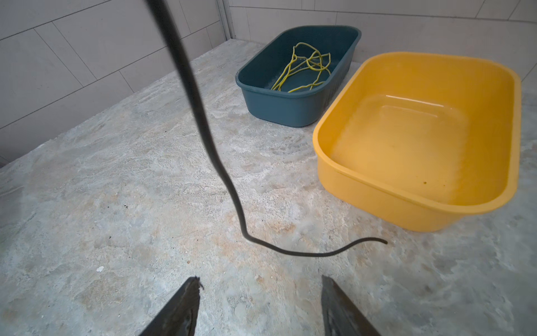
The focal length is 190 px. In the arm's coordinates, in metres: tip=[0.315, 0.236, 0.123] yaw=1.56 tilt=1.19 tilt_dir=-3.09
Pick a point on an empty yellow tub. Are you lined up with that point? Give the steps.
Empty yellow tub: pixel (318, 145)
Spot straight below the gripper: (274, 320)
Error right in the picture ≈ 0.062 m
Error up in the picture ≈ 0.136 m
Picture right, in the arm's axes = (cos(yaw), sin(yaw)) = (cos(1.56), sin(1.56)) = (0.011, 1.000)
Picture up, in the arm's axes = (-sin(yaw), cos(yaw)) = (-1.000, 0.011)
Move = error right × picture right + error up × picture up = 0.062 × (0.011, 1.000) + 0.136 × (-1.000, 0.011) = (-0.135, 0.063) m
Goal = tip + move = (0.315, 0.236) + (-0.135, 0.063) = (0.180, 0.299) m
Length of the move = √((-0.135)² + 0.063²) = 0.149 m
Lined up (within 0.02 m)? 0.149 ≥ 0.02, so no
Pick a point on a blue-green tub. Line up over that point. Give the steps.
Blue-green tub: pixel (290, 107)
Spot straight below the gripper: (274, 320)
Error right in the picture ≈ 0.043 m
Error up in the picture ≈ 0.244 m
Picture right, in the arm's axes = (cos(yaw), sin(yaw)) = (cos(1.56), sin(1.56)) = (0.011, 1.000)
Picture up, in the arm's axes = (-sin(yaw), cos(yaw)) = (-1.000, 0.011)
Move = error right × picture right + error up × picture up = 0.043 × (0.011, 1.000) + 0.244 × (-1.000, 0.011) = (-0.244, 0.046) m
Goal = tip + move = (0.315, 0.236) + (-0.244, 0.046) = (0.071, 0.282) m
Length of the move = √((-0.244)² + 0.046²) = 0.248 m
Lined up to begin with (within 0.02 m)? 0.248 ≥ 0.02, so no
